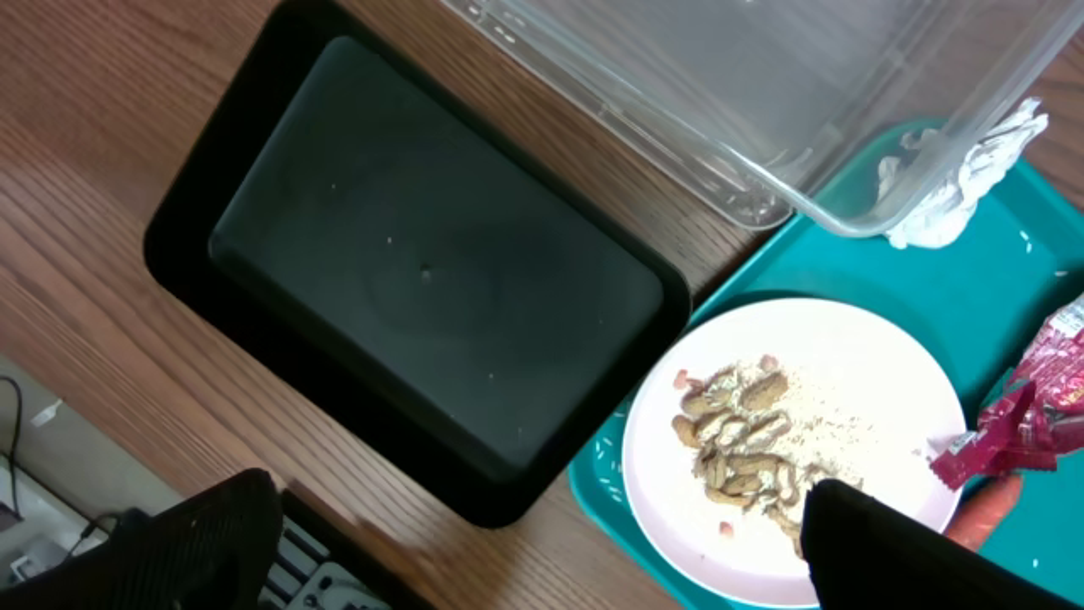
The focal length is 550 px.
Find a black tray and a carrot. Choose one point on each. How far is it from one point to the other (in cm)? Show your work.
Black tray: pixel (407, 290), depth ≈ 33.7 cm
Carrot: pixel (981, 507), depth ≈ 30.7 cm
Difference in the image plane ≈ 35.3 cm
Depth difference = 33.7 − 30.7 = 3.0 cm
Straight-line distance = √(difference in the image plane² + depth difference²) = √(35.3² + 3.0²) = 35.4 cm
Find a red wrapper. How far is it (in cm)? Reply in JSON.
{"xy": [1034, 407], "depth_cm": 29.4}
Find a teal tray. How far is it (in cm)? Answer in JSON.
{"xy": [1057, 255], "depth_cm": 29.3}
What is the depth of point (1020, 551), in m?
0.32
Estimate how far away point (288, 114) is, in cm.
32.6
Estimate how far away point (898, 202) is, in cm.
20.6
